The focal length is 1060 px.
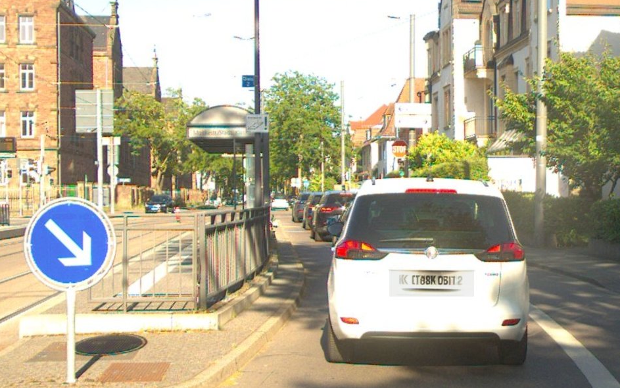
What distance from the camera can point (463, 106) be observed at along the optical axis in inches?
2360

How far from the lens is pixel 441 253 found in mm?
8608

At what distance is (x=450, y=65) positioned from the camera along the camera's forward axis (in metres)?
61.3

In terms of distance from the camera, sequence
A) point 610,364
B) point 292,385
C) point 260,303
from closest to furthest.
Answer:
point 292,385, point 610,364, point 260,303

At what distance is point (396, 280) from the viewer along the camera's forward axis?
882 centimetres

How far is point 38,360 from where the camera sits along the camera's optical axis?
27.7ft

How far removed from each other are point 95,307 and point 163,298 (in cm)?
111

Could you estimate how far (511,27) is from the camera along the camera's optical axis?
54240 millimetres

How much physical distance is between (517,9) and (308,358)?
45.2m

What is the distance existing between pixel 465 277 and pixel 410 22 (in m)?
44.8

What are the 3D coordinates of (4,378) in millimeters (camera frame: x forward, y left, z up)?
(8379, 2305, -1336)

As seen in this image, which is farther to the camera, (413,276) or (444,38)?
(444,38)

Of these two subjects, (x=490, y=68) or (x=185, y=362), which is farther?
(x=490, y=68)

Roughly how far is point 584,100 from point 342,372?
65.8 feet

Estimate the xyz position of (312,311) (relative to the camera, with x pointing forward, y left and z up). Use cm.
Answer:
(1374, -4, -143)

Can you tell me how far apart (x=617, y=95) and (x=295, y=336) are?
15.0 meters

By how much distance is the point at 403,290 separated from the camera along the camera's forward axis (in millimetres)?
8847

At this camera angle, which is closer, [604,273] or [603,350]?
[603,350]

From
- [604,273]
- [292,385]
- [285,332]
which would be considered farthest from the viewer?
[604,273]

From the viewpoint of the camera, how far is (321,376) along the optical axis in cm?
897

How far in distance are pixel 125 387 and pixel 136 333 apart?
2897 mm

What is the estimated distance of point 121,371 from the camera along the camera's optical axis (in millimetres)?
8540

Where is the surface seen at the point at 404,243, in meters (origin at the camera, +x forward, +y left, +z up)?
(8.74, -0.77, -0.39)
